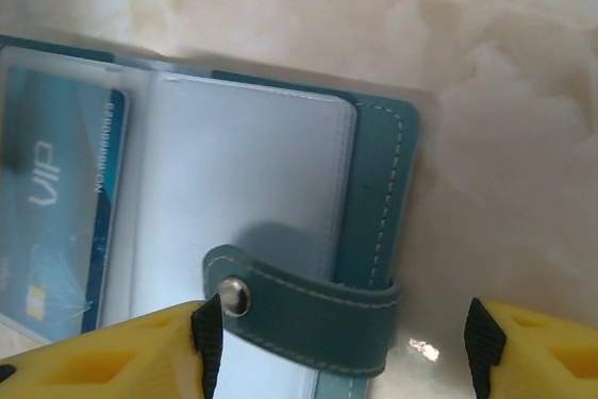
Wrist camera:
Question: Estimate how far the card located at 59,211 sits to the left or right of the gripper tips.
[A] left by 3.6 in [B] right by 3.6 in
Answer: A

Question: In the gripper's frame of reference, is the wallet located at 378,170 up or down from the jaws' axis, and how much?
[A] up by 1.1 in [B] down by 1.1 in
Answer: A

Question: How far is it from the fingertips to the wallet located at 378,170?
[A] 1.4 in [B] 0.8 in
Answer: A

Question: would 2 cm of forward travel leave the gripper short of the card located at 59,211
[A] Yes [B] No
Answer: A

